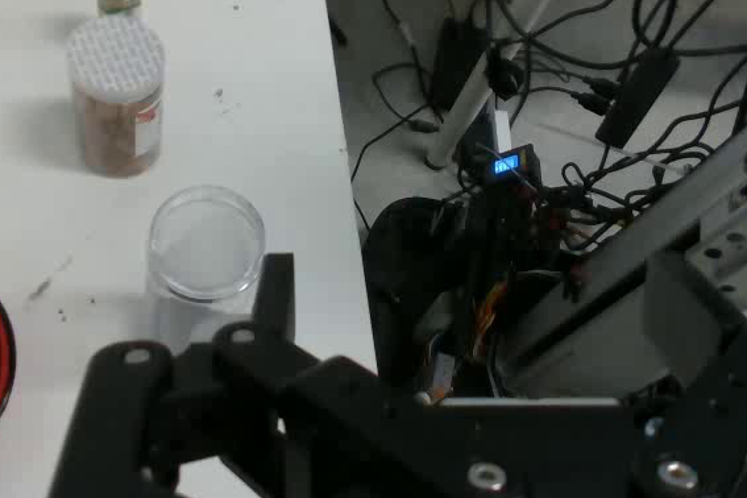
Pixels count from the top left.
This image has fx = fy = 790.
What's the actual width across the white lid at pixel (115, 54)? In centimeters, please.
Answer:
Edge to edge, the white lid at pixel (115, 54) spans 6.2 centimeters.
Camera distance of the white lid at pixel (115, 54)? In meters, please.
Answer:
The white lid at pixel (115, 54) appears at a camera distance of 0.544 meters.
